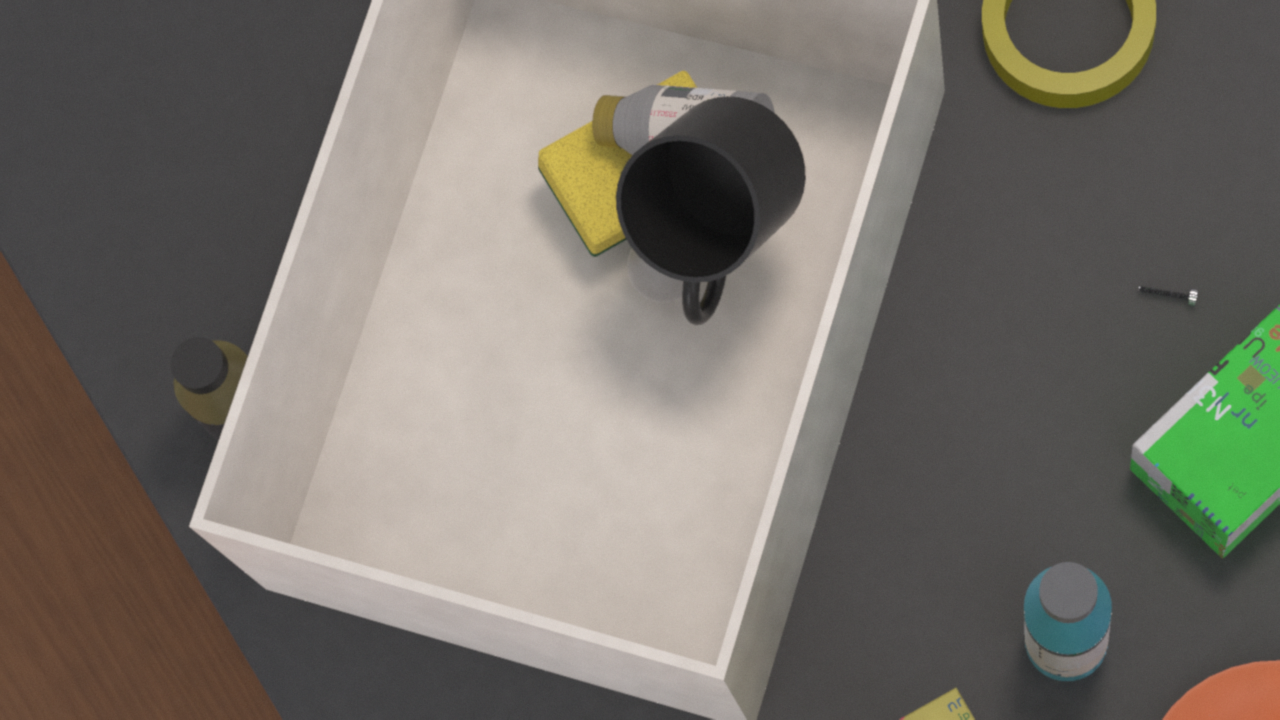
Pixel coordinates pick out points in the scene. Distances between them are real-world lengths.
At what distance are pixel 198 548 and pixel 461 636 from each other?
0.184 meters

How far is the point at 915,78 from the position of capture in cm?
169.4

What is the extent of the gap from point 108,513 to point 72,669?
130 mm

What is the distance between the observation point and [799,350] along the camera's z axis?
179.7cm

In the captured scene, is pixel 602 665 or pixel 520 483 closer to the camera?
pixel 602 665

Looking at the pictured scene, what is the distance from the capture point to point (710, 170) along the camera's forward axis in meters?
1.728

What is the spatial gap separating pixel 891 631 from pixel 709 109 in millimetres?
317

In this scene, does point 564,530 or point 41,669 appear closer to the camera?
point 564,530

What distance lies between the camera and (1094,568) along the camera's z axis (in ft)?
5.720

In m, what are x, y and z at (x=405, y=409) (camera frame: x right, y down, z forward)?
(-0.139, 0.029, 1.818)

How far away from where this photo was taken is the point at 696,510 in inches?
70.03

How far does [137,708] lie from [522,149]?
0.801 metres

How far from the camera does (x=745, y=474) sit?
5.842ft

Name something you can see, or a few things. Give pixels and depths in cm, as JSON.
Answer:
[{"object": "bottle", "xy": [1067, 621], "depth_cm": 160.0}]

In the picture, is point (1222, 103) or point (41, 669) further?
point (41, 669)

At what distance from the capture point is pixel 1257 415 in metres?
1.695

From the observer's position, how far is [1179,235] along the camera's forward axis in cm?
179.0

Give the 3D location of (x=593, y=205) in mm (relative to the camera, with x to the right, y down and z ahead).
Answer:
(-27, -90, 1782)
